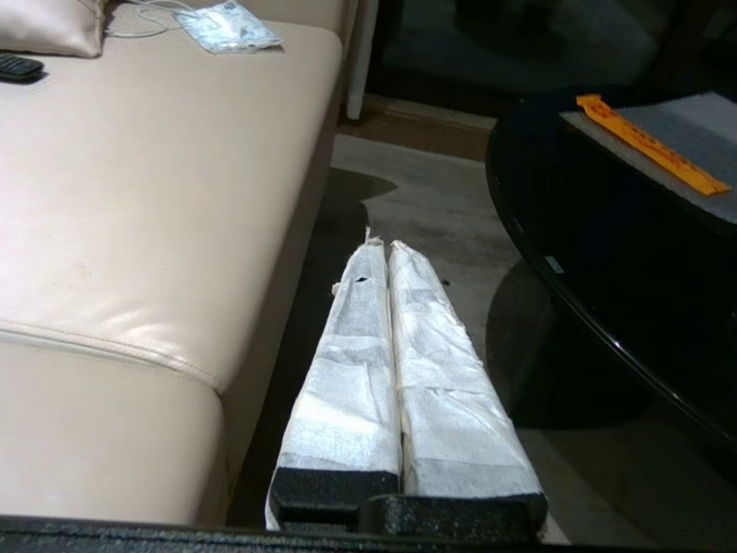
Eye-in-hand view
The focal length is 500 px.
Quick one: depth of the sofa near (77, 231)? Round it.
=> 44 cm.
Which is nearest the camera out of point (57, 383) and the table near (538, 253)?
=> Point (57, 383).
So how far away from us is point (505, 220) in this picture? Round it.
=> 59 cm.
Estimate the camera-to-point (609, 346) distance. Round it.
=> 47 cm.
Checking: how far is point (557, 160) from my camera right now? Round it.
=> 72 cm.
